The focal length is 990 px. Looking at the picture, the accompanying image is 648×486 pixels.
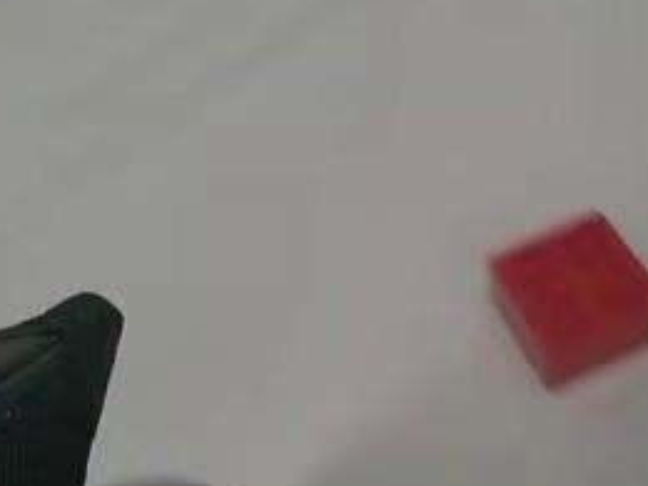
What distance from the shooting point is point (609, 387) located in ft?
0.732

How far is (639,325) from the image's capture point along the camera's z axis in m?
0.215

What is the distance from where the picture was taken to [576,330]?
212 millimetres

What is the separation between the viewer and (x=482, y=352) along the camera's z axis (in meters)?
0.237

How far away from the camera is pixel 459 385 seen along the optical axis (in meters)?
0.233

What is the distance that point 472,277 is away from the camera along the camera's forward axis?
0.823 feet
